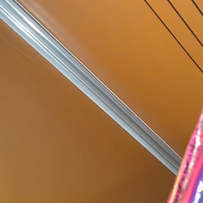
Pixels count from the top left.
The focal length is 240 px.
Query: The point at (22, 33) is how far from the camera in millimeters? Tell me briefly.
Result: Somewhere near 700 millimetres.
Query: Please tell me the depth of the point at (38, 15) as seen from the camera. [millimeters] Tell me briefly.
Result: Somewhere near 666 millimetres.
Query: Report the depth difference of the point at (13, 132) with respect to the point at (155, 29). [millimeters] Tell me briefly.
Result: About 207 millimetres further away.
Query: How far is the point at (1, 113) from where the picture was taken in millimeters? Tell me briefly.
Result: Depth: 651 millimetres.
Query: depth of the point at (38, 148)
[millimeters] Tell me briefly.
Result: Close to 662 millimetres.
